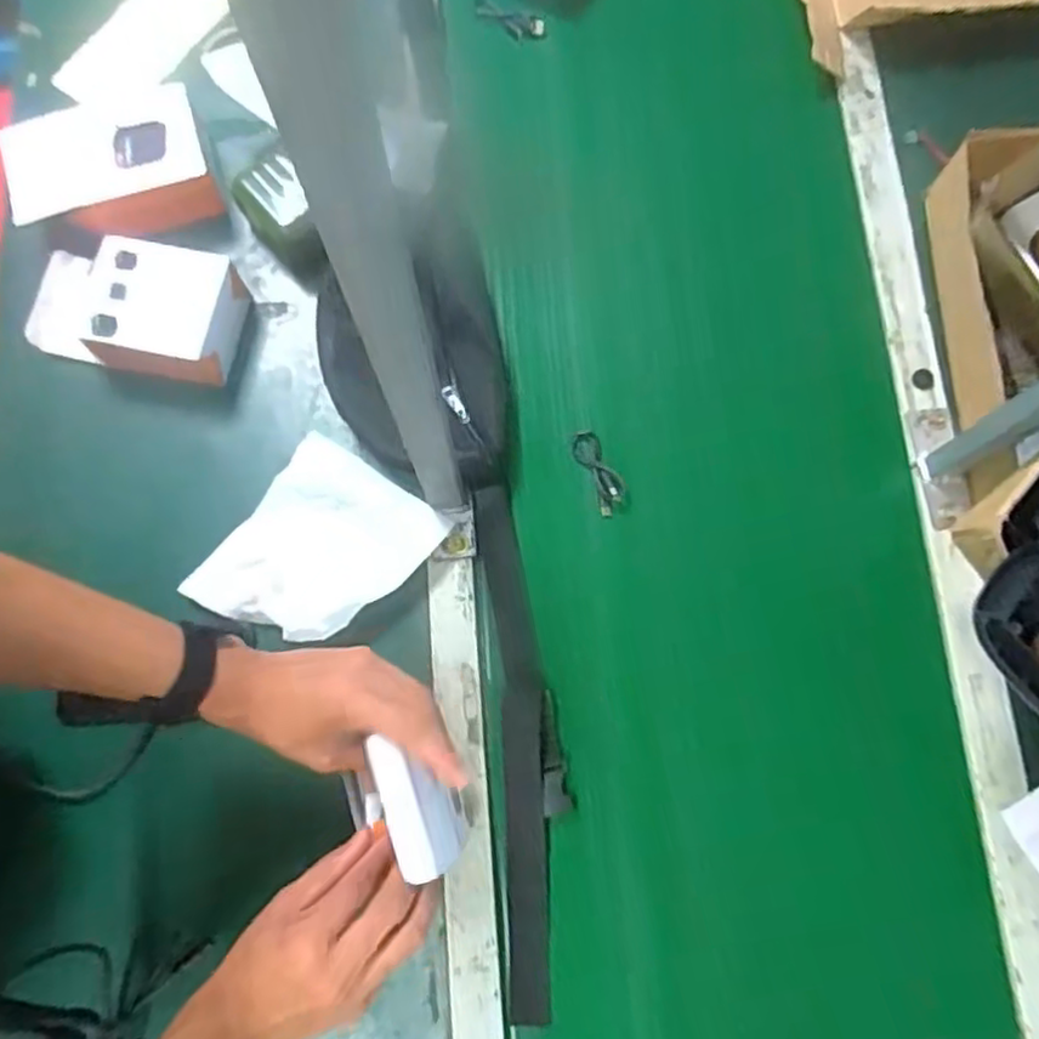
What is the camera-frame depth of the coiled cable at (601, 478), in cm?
70.9
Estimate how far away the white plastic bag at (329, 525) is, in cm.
67.2
